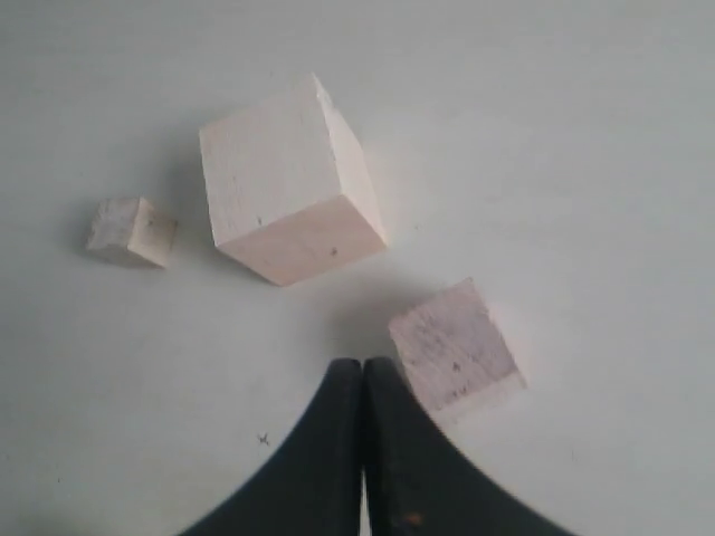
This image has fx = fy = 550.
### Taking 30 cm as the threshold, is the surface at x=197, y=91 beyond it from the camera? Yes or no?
Yes

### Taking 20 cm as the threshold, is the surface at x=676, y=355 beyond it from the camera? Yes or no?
Yes

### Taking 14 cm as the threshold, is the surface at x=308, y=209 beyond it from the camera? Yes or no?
Yes

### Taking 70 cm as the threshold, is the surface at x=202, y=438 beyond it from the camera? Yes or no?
No

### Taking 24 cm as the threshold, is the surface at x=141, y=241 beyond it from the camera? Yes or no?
Yes

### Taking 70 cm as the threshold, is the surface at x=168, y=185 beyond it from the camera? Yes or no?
No

